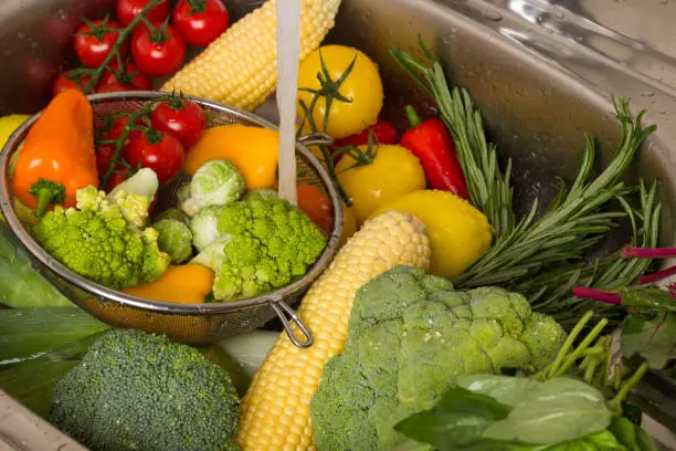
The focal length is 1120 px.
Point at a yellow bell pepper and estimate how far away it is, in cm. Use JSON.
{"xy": [239, 153], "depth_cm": 67.3}
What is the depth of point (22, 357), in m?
0.621
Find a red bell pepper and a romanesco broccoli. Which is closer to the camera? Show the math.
Red bell pepper: at (435, 154), depth ≈ 73.3 cm
Romanesco broccoli: at (102, 241), depth ≈ 58.9 cm
Compare the depths: 58.9 < 73.3
Answer: romanesco broccoli
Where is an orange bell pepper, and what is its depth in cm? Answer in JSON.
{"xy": [57, 154], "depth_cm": 60.9}
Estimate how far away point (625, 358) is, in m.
0.514
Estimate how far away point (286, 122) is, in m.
0.630
